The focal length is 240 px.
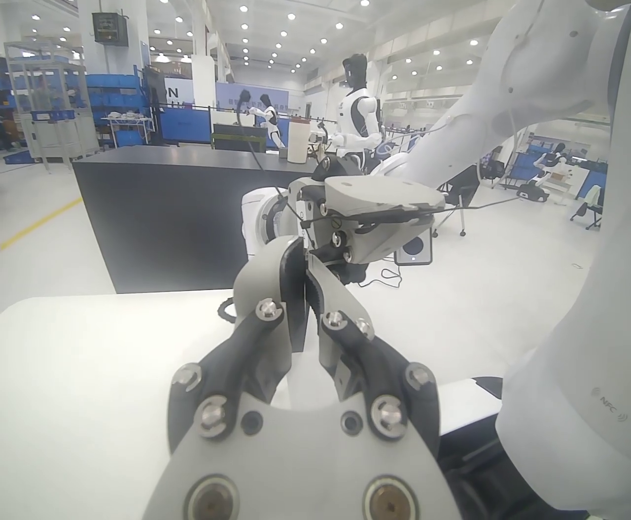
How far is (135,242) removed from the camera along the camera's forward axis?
754 millimetres

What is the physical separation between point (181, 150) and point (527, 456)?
1.228m

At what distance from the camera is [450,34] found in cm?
515.8

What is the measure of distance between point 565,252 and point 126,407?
447.6cm

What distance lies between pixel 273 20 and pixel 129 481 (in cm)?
831.4

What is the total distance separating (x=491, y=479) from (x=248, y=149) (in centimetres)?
365.2

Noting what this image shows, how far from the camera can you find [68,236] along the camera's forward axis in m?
2.054

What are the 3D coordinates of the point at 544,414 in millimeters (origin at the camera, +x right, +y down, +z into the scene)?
(310, 203, 277)

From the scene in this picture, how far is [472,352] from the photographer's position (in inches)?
56.09

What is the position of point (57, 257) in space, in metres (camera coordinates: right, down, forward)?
(-2.014, -0.016, 1.774)

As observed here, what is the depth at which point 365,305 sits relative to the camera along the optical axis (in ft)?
5.570

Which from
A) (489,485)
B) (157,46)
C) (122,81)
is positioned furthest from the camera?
(157,46)

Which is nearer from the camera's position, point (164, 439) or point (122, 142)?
point (164, 439)

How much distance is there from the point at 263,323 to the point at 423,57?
27.025 ft

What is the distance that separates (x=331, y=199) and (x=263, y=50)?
8087 mm

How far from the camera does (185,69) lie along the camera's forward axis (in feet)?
18.559

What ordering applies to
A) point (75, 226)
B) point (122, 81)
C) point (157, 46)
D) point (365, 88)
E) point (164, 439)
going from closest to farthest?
point (164, 439), point (365, 88), point (75, 226), point (122, 81), point (157, 46)

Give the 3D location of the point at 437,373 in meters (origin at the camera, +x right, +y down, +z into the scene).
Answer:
(0.728, 0.635, 1.284)

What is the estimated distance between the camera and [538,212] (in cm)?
430.5

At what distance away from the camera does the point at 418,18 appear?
5392 millimetres

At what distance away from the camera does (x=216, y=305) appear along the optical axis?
552 mm

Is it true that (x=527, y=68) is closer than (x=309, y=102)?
Yes

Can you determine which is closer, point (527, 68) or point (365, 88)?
point (527, 68)
